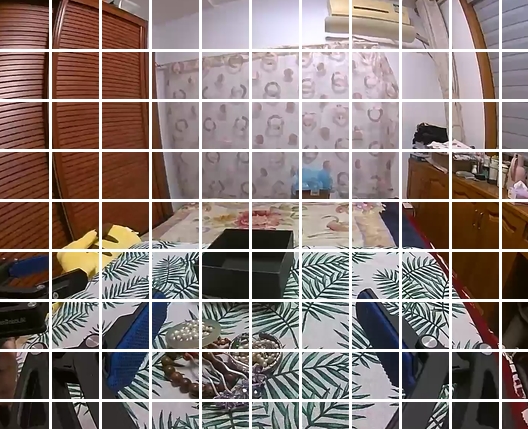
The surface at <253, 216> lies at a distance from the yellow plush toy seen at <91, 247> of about 94 cm.
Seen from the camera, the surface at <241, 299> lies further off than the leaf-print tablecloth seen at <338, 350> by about 10 cm.
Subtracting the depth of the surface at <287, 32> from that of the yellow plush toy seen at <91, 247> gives -109 cm.
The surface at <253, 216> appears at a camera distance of 142 cm.
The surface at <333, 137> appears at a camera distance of 204 cm.
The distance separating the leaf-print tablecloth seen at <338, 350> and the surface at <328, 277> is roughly 15 cm.
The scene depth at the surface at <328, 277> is 36 cm.
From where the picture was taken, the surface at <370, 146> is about 197 cm away.
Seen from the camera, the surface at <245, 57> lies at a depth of 188 cm.
